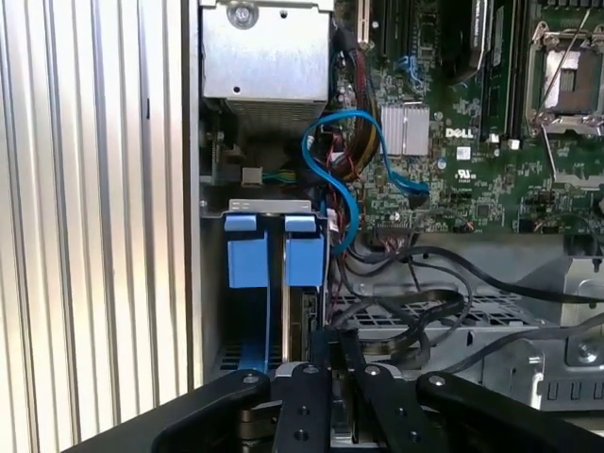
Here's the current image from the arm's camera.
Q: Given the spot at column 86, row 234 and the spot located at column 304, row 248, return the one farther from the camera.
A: The spot at column 86, row 234.
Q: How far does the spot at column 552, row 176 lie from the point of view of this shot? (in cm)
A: 35.4 centimetres.
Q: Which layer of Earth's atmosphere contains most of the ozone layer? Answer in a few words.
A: The stratosphere
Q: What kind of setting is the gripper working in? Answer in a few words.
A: Inside an open computer case
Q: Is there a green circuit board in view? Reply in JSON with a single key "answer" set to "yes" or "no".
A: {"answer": "yes"}
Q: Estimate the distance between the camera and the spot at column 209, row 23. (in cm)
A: 17.9 centimetres.
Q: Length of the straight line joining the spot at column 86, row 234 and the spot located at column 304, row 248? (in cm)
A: 24.5 centimetres.
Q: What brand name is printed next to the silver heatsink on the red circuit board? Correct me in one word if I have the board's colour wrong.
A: Green
